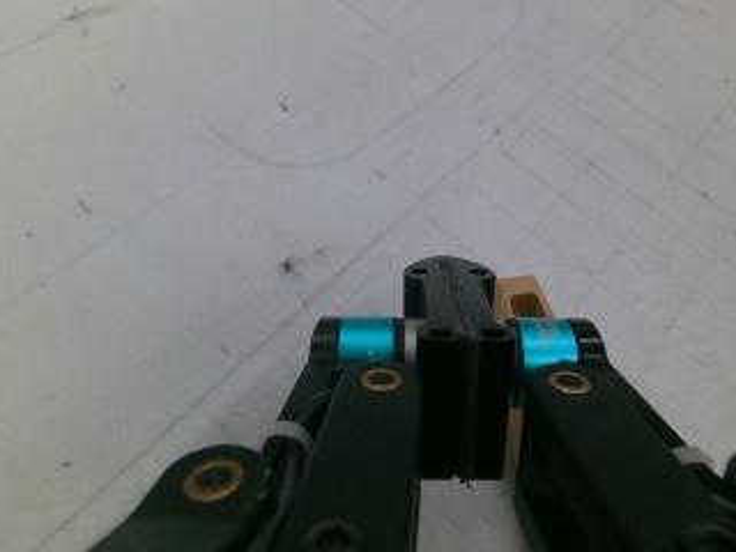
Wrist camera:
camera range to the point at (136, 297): 12.3 cm.
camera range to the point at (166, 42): 16.7 cm.
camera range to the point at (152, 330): 12.0 cm.
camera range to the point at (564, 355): 7.7 cm.
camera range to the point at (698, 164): 16.9 cm.
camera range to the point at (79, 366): 11.4 cm.
